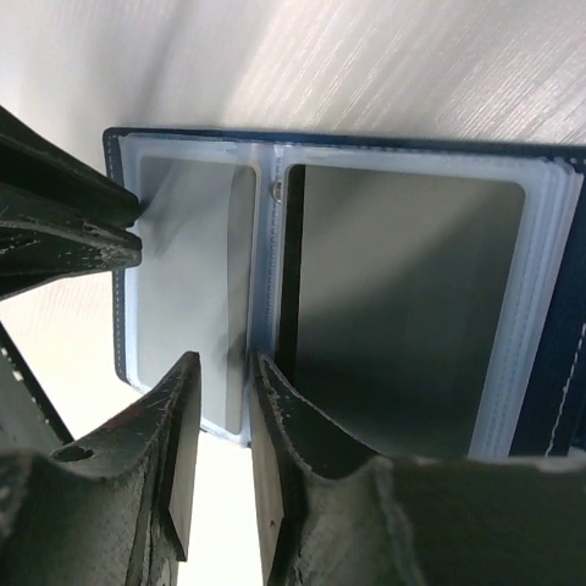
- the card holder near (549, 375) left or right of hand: right
